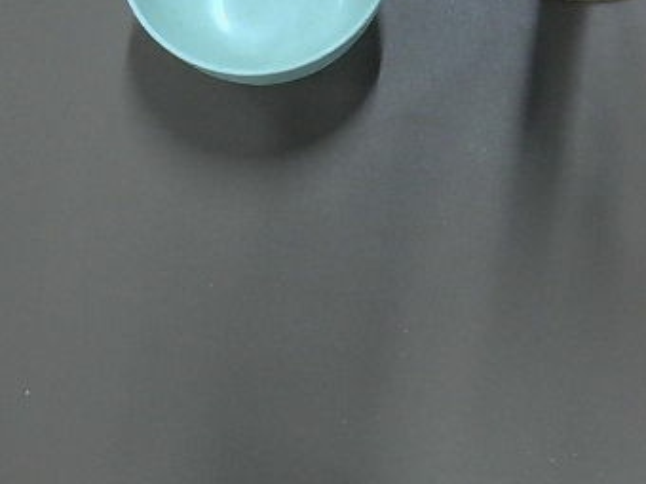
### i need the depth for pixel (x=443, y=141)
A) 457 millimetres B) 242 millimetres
A

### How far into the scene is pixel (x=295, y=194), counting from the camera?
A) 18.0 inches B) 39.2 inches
A

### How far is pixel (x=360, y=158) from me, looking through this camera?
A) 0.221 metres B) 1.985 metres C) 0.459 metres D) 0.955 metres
C

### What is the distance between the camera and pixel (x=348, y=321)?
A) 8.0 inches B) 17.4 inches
B

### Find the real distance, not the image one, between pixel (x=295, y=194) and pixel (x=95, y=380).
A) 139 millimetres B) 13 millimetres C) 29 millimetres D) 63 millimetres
A

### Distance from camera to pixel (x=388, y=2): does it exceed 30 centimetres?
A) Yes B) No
A

